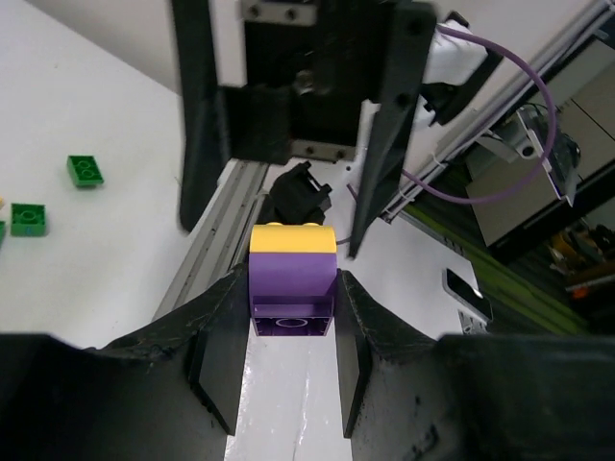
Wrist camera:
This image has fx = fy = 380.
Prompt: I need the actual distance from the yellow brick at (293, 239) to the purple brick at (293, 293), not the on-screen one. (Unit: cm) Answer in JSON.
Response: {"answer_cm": 2.0}

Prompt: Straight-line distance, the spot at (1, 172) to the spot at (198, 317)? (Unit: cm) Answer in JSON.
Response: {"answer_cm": 51.1}

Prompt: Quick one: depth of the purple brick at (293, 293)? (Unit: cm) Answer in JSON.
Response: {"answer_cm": 13.8}

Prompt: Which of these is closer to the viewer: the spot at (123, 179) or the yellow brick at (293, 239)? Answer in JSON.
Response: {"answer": "yellow brick at (293, 239)"}

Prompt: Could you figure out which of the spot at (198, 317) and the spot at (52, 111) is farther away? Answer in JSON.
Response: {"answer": "spot at (52, 111)"}

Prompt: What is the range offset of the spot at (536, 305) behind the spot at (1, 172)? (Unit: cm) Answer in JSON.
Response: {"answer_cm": 292.2}

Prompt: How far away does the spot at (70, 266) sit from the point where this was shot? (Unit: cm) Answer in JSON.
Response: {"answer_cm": 43.2}

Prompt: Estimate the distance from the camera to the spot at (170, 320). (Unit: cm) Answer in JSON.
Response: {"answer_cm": 8.9}

